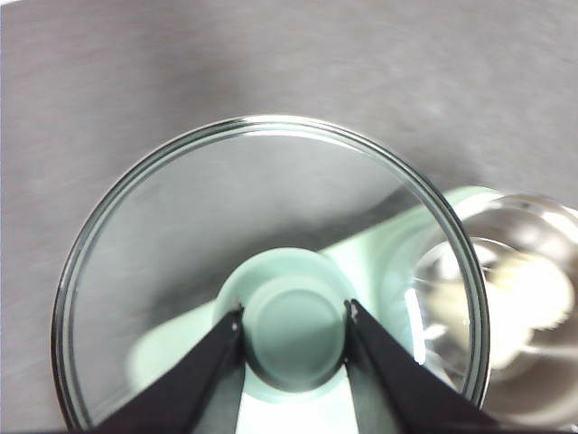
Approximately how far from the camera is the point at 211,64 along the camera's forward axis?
0.438m

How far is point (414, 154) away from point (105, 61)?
1.108 feet

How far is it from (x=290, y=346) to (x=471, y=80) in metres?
0.459

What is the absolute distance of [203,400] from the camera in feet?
0.265

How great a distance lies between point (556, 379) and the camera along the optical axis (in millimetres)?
283

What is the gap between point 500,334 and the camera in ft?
0.953

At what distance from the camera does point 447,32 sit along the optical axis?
48.2 centimetres

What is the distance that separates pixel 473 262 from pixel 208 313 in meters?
0.217

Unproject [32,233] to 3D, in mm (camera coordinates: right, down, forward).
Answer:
(-242, 15, 378)

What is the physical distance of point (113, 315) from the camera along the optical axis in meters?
0.369

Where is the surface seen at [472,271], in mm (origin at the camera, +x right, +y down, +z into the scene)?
(68, 21, 157)

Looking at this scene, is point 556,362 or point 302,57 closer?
point 556,362

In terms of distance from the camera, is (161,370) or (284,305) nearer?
(284,305)

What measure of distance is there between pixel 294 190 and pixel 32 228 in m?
0.246

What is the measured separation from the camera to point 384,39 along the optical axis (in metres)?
0.470

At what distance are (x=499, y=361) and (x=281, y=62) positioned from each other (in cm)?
35.1

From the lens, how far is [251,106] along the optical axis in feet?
1.417

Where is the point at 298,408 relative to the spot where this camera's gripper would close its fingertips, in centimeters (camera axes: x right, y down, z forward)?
(0.0, 5.9, 6.9)

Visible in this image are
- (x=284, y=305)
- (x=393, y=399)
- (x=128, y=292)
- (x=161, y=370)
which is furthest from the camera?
(x=128, y=292)

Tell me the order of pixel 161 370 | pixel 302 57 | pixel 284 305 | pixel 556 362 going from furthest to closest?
1. pixel 302 57
2. pixel 161 370
3. pixel 556 362
4. pixel 284 305

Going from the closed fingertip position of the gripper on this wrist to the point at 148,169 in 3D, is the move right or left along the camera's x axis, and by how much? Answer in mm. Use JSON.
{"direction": "left", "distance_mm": 56}

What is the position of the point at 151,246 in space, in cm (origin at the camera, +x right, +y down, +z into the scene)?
(-13.5, 2.7, 38.4)

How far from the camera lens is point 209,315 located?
0.315 m

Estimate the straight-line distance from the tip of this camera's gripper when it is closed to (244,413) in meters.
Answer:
0.091

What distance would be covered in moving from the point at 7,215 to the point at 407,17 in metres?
0.470

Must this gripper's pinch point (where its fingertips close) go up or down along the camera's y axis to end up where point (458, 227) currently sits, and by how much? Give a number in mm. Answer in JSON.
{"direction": "up", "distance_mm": 26}

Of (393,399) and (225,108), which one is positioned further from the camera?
(225,108)
